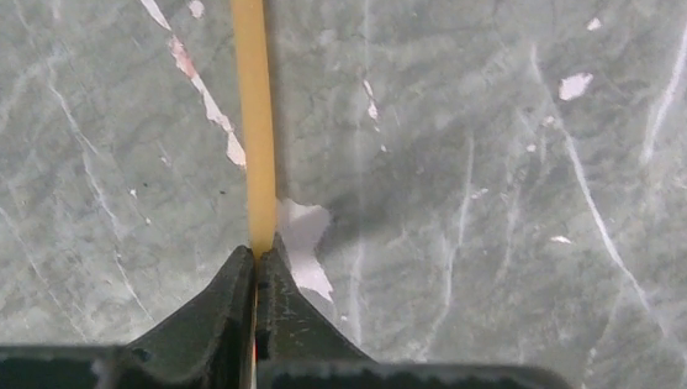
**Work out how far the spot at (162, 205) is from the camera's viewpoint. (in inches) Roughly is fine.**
6 in

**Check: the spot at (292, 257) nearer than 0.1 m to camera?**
No

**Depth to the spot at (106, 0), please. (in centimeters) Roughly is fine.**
12 cm

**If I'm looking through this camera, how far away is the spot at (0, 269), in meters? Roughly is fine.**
0.15 m

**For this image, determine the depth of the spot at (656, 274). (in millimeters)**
175 mm

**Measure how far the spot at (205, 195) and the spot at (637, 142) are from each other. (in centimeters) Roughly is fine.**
12 cm

